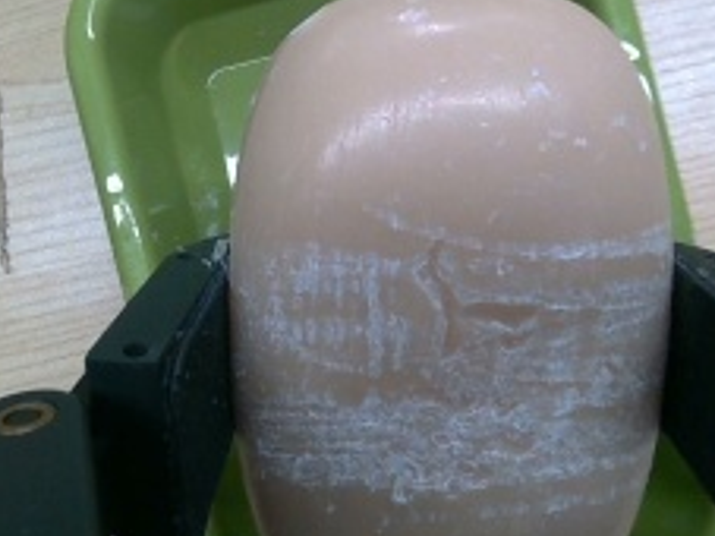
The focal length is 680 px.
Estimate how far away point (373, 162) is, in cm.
6.8
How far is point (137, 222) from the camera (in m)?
0.11
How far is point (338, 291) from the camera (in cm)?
7.0
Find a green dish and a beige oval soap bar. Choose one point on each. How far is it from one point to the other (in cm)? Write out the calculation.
Green dish: at (190, 1), depth ≈ 12.5 cm
Beige oval soap bar: at (451, 238), depth ≈ 6.8 cm
Difference in the image plane ≈ 6.3 cm
Depth difference = 12.5 - 6.8 = 5.7 cm
Total distance = √(difference in the image plane² + depth difference²) = √(6.3² + 5.7²) = 8.5 cm
